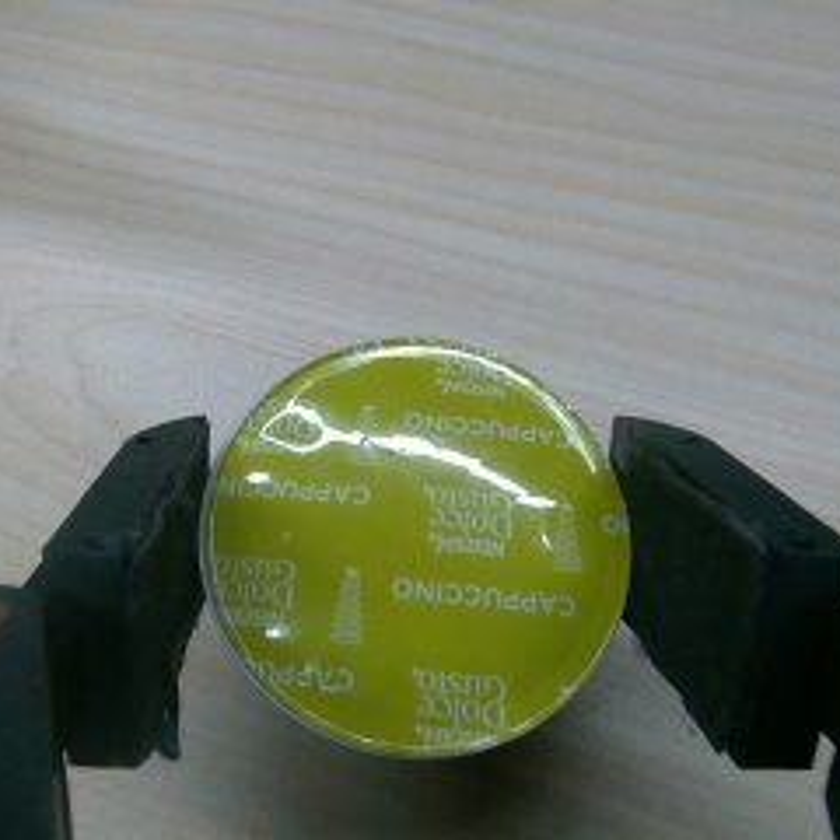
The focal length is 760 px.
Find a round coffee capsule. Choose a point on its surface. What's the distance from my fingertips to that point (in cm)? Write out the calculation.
Where the fingertips would meet: at (401, 463), depth ≈ 11.2 cm
Round coffee capsule: at (418, 547), depth ≈ 8.0 cm
Ahead = object depth − fingertip depth = 8.0 − 11.2 = -3.2 cm
Right of the fingertips ≈ -0.1 cm
Down from the fingertips ≈ 0.7 cm
Total distance = √(ahead² + right² + down²) = √((-3.2)² + (-0.1)² + 0.7²) = 3.3 cm
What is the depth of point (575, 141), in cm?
16.8
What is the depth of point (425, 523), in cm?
8.0
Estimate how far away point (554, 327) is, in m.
0.15
